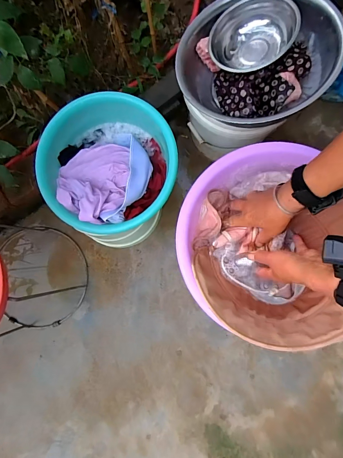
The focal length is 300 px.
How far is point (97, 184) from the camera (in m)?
0.714
